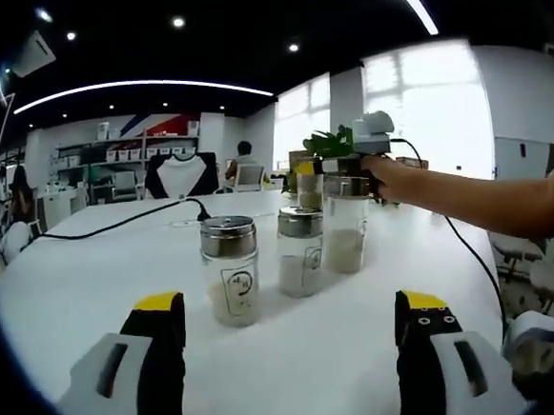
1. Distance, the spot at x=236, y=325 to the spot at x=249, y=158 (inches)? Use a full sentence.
In the real scene, the spot at x=236, y=325 and the spot at x=249, y=158 are separated by 111.1 inches, point to point.
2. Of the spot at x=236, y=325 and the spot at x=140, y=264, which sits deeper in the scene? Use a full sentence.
Of the spot at x=236, y=325 and the spot at x=140, y=264, the more distant from the viewpoint is the spot at x=140, y=264.
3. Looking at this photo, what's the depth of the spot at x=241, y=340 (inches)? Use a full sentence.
The depth of the spot at x=241, y=340 is 5.1 inches.
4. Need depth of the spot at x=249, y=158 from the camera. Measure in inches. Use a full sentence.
The z-distance from the camera to the spot at x=249, y=158 is 111.2 inches.
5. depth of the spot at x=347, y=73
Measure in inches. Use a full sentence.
The z-distance from the camera to the spot at x=347, y=73 is 96.3 inches.
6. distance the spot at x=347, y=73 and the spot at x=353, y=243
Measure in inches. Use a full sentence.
The direct distance between the spot at x=347, y=73 and the spot at x=353, y=243 works out to 126.3 inches.
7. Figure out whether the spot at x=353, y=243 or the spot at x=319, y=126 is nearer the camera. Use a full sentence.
Comparing the spot at x=319, y=126 and the spot at x=353, y=243, the smaller distance from the camera belongs to the spot at x=353, y=243.
